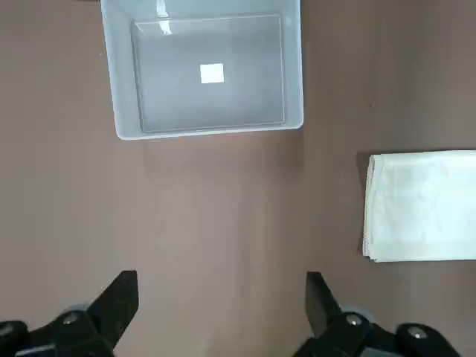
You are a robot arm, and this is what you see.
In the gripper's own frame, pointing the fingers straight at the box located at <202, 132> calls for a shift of 6.2 cm left and 9.4 cm up.
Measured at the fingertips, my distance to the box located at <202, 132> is 38.1 cm.
